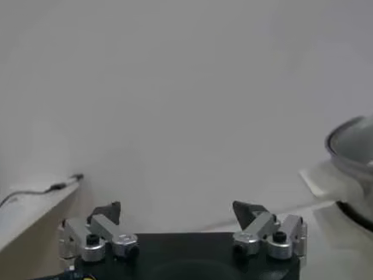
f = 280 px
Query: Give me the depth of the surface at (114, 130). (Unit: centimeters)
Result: 68.1 centimeters
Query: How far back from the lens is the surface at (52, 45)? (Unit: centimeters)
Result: 65.1 centimeters
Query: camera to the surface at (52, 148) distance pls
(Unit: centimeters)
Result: 70.9 centimeters
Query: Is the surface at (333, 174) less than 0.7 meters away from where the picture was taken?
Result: yes
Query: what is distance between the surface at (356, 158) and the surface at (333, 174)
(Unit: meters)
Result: 0.138 meters
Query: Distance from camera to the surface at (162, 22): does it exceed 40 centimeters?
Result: yes
